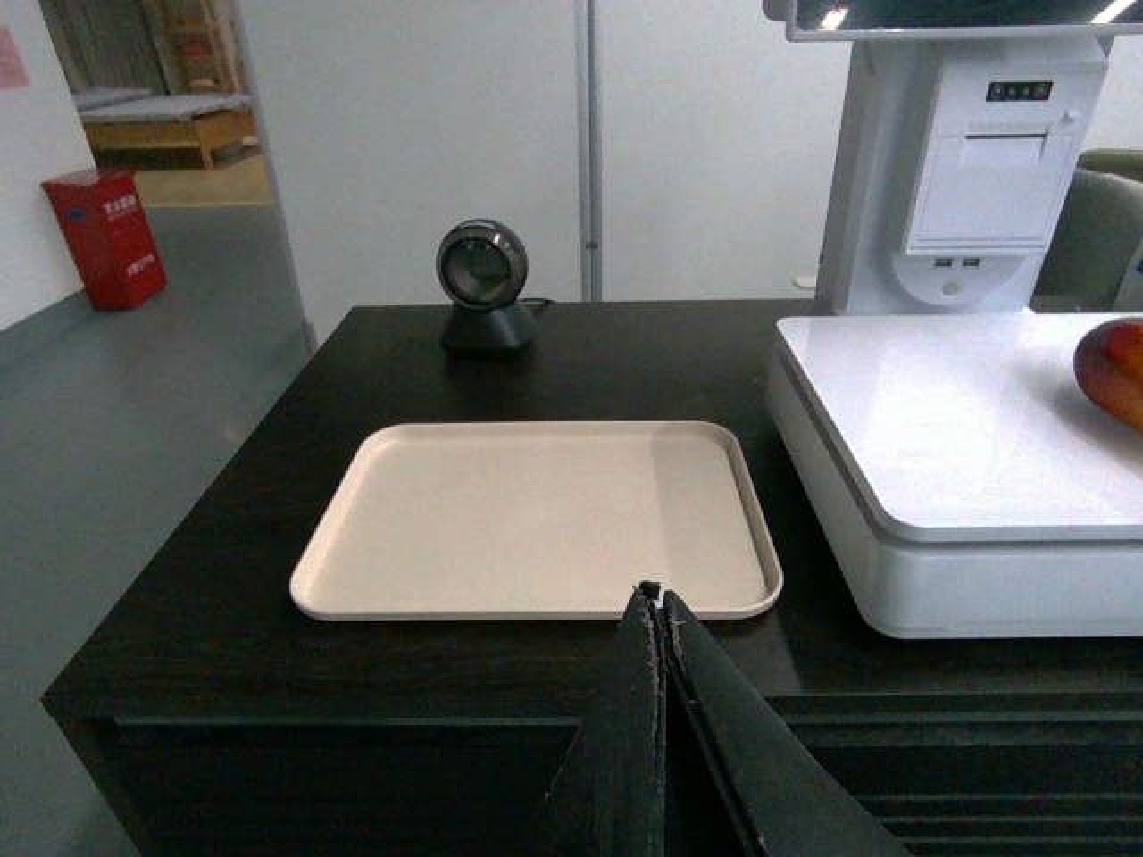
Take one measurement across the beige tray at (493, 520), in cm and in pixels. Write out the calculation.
True size ≈ 30.4 cm
Edges: (322, 520), (763, 520)
Size in the image = 763 − 322 = 441 px
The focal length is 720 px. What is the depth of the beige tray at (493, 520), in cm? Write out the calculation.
Depth = focal length × true size ÷ size in the image = 720 × 30.4 ÷ 441 = 49.6 cm
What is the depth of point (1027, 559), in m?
0.36
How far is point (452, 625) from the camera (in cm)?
42.9
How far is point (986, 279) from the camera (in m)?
0.64
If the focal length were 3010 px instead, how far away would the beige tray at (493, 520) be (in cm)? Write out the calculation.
Depth = focal length × true size ÷ size in the image = 3010 × 30.4 ÷ 441 = 207.5 cm
